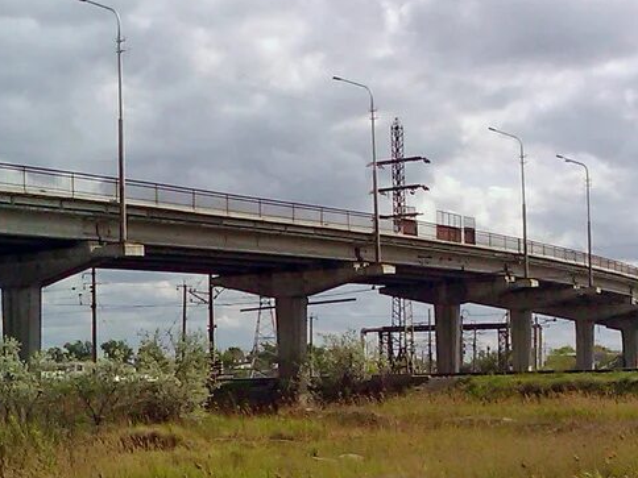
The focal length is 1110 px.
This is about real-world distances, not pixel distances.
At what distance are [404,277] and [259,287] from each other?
9.94 metres

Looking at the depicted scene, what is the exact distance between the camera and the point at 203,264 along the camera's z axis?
186ft

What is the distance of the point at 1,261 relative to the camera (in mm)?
47407

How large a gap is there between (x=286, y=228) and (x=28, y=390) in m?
26.9

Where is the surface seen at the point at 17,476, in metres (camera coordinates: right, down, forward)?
(-4.10, 3.23, 15.03)

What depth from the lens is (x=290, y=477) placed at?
50.2ft

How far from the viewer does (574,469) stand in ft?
55.1

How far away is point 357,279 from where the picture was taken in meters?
59.6

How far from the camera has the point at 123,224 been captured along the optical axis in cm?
4265

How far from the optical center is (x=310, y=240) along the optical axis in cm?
5605

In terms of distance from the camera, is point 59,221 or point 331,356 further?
point 331,356

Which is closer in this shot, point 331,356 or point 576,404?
point 576,404

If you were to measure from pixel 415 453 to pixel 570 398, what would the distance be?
20.9m

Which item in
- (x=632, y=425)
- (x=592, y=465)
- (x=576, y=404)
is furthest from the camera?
(x=576, y=404)

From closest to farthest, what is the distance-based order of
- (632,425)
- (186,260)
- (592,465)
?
(592,465) < (632,425) < (186,260)

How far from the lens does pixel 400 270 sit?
207 feet

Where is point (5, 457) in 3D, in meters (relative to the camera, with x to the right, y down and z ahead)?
(-4.86, 3.40, 17.14)

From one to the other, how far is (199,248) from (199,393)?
16.1 metres

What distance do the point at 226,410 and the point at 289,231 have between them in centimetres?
1296

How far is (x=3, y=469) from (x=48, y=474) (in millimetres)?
1048

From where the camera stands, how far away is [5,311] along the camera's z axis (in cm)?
4694

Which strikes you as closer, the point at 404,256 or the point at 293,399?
the point at 293,399

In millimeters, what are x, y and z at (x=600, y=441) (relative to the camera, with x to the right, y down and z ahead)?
(5625, 4052, 21791)
